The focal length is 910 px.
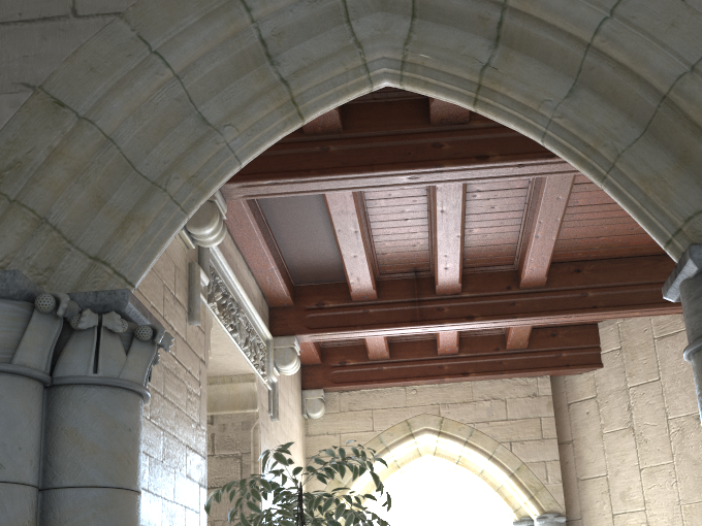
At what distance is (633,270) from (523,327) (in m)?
1.13

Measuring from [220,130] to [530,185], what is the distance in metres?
3.23

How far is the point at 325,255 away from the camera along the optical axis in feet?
19.8

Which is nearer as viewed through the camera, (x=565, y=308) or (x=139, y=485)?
(x=139, y=485)

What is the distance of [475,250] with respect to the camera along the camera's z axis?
20.1ft

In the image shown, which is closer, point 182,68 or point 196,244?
point 182,68

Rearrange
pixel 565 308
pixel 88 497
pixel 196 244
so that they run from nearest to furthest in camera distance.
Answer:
pixel 88 497 < pixel 196 244 < pixel 565 308

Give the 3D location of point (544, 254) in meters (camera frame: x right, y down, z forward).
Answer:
(1.23, -0.06, 5.76)

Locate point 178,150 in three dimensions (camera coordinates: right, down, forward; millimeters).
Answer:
(-421, -274, 2311)

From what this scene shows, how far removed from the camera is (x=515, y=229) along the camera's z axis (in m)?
5.83

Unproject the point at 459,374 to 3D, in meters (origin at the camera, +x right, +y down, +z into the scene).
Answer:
(0.92, 0.95, 7.65)

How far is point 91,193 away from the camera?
2208mm

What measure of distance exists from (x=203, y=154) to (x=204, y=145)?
20 mm

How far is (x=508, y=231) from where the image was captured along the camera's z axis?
5855mm

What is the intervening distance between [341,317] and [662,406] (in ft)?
8.93

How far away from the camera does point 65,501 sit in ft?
6.49

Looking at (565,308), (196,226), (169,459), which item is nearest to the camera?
(169,459)

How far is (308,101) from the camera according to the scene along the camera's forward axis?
2.38 m

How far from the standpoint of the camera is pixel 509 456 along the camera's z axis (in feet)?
24.6

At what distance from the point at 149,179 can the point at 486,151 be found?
2240mm

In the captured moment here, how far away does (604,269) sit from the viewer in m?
6.32

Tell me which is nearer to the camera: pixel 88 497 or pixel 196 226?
pixel 88 497

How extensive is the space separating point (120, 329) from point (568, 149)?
1162 millimetres
